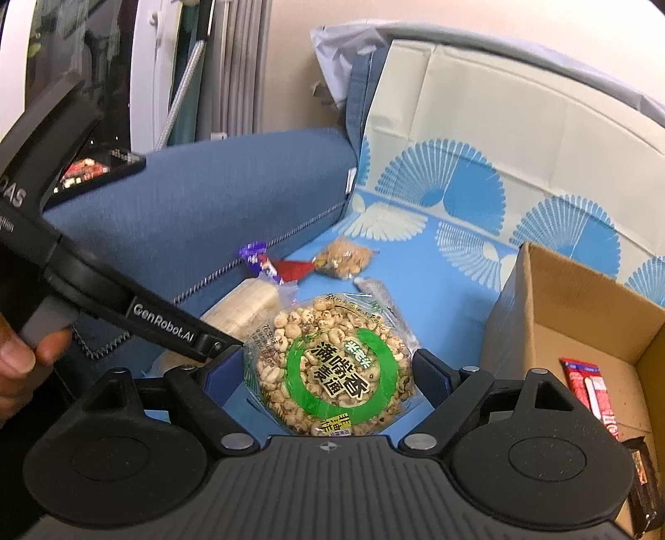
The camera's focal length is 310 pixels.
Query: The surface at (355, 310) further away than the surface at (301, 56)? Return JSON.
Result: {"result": false}
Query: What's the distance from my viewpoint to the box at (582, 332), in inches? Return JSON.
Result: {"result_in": 12.4}
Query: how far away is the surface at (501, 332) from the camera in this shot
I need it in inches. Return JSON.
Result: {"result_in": 10.6}
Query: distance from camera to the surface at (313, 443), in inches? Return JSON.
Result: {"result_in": 2.2}
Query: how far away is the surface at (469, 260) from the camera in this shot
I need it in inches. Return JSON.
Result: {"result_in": 21.0}
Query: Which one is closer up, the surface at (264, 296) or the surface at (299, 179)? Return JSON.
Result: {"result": "surface at (264, 296)"}
